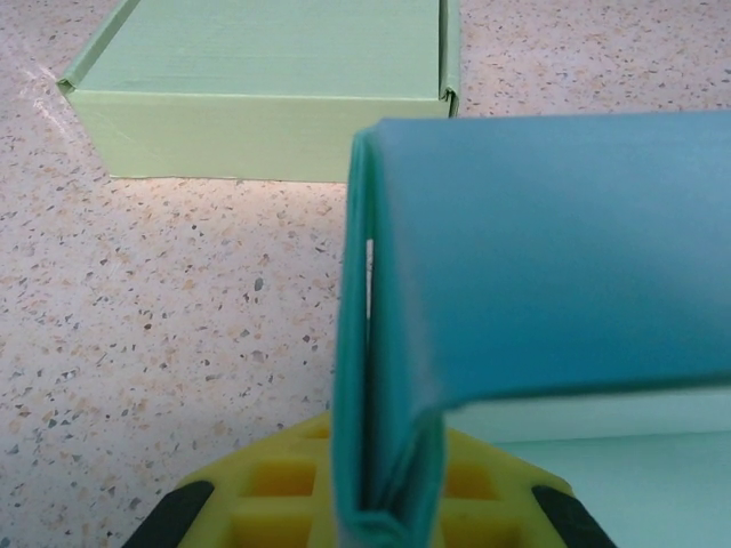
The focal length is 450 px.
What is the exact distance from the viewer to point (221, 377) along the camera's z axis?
0.145 metres

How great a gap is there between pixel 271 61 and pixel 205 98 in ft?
0.102

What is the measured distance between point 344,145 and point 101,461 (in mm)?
136

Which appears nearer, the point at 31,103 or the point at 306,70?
the point at 306,70

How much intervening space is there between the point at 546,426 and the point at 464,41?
215 millimetres

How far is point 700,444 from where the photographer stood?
0.125 metres

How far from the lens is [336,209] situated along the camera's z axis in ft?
0.602

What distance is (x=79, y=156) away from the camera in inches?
8.18

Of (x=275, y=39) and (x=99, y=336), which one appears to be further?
(x=275, y=39)

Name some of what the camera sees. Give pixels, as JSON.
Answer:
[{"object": "box", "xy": [383, 457]}]

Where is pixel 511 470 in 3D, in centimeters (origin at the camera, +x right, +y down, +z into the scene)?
(2.2, 2.9, 6.6)

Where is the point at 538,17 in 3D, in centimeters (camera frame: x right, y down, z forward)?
(10.2, -15.1, 25.9)

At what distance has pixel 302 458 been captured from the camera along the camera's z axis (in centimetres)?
7.0

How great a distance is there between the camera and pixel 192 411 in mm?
140

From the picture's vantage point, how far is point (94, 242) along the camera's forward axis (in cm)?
17.9

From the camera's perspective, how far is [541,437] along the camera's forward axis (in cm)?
12.7

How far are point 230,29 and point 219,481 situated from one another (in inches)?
7.35

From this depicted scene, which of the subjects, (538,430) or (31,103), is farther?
(31,103)
